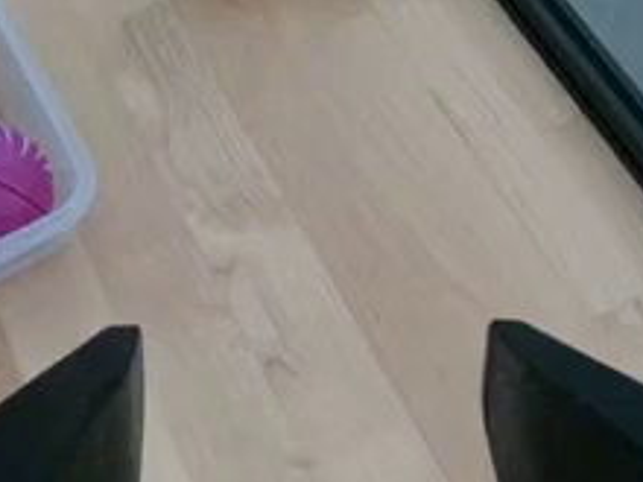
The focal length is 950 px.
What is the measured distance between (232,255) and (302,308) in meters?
0.040

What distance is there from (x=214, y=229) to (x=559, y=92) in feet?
0.626

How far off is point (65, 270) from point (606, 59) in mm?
282

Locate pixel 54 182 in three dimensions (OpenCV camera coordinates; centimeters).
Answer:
(-12.2, -2.6, 41.9)

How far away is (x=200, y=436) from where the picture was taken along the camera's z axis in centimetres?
38.9

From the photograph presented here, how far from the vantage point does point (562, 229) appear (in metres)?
0.454

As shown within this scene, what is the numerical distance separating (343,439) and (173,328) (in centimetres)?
8.6

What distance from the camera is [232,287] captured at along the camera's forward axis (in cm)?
42.0

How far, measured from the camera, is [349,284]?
42.8cm

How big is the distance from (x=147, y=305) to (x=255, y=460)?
0.082m

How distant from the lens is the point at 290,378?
406 millimetres

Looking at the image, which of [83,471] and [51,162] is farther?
[51,162]

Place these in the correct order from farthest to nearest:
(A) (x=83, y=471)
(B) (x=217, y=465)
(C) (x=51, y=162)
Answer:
(C) (x=51, y=162) > (B) (x=217, y=465) > (A) (x=83, y=471)

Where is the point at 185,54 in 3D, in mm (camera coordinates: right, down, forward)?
(-70, -95, 475)

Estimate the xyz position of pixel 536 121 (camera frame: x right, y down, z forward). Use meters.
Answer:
(0.104, -0.060, 0.480)

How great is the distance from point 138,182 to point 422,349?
15.0 centimetres

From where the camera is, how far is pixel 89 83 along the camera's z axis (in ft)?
1.511

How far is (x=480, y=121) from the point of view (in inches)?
18.76

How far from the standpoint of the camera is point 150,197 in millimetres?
436

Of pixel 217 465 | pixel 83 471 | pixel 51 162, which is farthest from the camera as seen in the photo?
pixel 51 162

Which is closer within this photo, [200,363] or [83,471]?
[83,471]

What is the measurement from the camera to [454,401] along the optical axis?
16.15 inches
